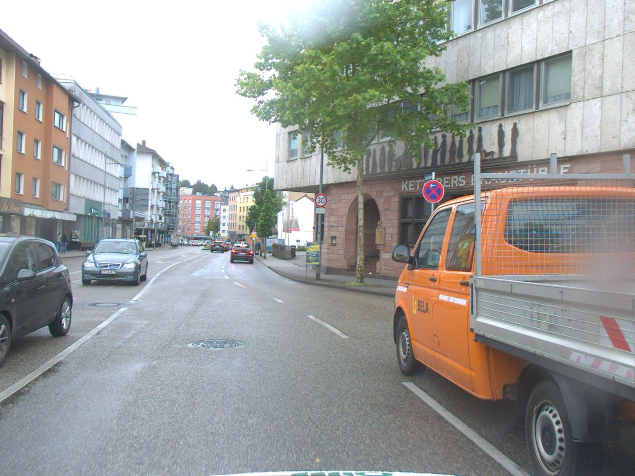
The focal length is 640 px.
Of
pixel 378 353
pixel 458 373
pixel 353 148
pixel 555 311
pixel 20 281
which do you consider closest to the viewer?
pixel 555 311

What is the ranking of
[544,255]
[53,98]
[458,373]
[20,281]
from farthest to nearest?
[53,98], [20,281], [458,373], [544,255]

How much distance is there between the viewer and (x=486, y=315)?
16.3 feet

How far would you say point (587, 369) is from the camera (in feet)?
11.4

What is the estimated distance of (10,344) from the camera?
7379 millimetres

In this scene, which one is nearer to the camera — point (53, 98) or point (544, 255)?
point (544, 255)

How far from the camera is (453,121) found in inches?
886

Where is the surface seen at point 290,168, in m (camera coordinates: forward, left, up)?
(37.13, 1.56, 3.82)

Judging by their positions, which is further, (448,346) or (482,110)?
(482,110)

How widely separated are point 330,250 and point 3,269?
83.9 feet

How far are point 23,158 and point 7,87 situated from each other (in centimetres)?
557

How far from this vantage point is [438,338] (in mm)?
6219

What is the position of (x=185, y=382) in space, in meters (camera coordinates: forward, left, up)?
(6.83, 1.41, -1.48)

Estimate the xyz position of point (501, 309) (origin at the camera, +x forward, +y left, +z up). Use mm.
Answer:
(4565, -1302, -483)

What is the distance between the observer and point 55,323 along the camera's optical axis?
9.43m

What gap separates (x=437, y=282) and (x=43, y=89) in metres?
48.7

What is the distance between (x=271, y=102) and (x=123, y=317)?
12569 millimetres

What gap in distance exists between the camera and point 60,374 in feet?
22.9

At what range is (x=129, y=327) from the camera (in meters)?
10.6

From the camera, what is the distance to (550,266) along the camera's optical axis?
472 cm

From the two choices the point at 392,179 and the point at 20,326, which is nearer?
the point at 20,326

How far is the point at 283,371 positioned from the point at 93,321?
544 centimetres

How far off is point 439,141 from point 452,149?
93cm
